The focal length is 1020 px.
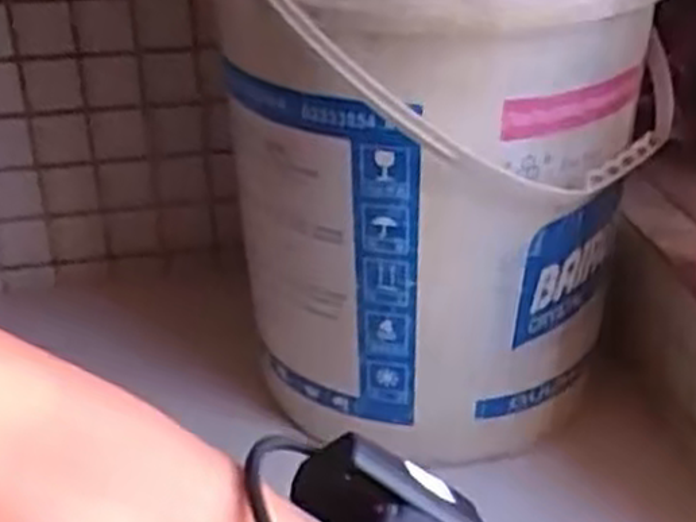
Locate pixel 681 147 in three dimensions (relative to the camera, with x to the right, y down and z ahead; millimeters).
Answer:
(300, -102, 909)

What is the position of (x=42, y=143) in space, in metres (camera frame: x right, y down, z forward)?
(-0.280, -0.107, 0.947)

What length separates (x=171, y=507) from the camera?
271 millimetres

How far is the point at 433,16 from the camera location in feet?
1.925

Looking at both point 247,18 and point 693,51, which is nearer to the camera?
point 247,18

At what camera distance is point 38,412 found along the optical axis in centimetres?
26.8

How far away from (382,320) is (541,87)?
0.191m

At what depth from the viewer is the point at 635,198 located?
2.738ft

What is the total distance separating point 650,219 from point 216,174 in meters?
0.408

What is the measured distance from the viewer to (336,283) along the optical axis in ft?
2.299

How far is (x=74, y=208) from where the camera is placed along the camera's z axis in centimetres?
98.7

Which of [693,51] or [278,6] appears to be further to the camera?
[693,51]

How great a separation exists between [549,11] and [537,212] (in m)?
0.128

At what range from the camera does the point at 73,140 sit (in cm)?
95.2

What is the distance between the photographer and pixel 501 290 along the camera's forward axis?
2.252ft

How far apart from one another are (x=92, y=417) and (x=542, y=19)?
0.405m

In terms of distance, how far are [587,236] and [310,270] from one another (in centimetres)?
19.5

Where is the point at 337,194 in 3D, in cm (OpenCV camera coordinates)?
(-0.6, -4.3, 66.0)

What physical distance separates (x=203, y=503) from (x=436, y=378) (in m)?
0.460

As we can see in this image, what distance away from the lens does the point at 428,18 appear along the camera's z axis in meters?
0.587
